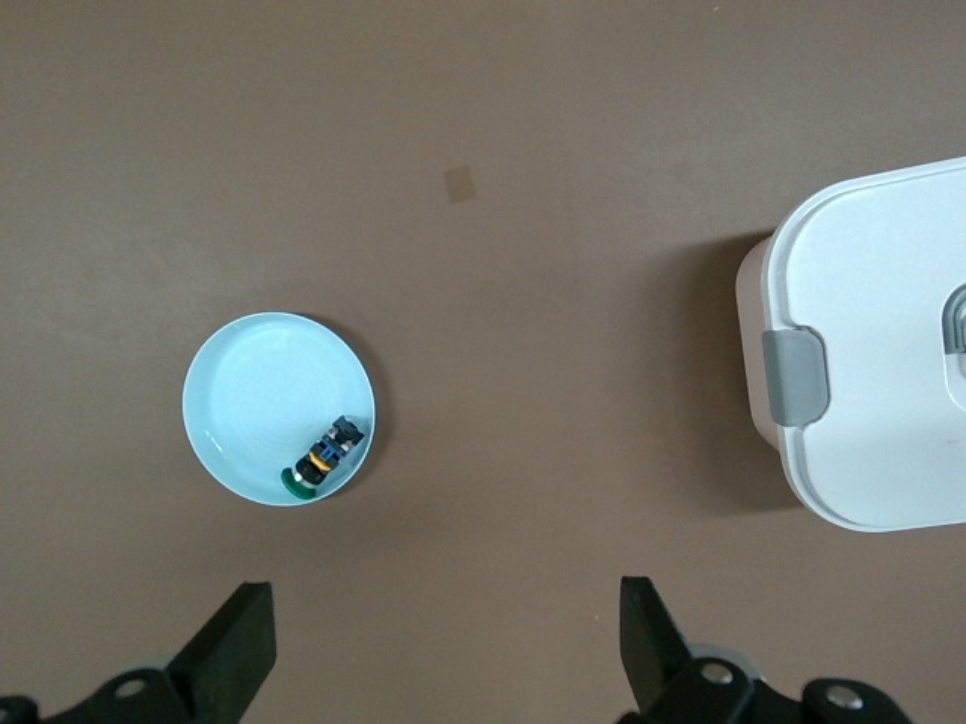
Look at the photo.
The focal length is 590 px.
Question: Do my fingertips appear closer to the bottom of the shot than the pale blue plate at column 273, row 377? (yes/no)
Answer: yes

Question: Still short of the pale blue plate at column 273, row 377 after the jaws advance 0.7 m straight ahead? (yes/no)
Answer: no

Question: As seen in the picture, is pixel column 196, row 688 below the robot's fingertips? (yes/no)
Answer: yes

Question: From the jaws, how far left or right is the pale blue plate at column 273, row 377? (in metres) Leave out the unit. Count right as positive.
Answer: -0.194

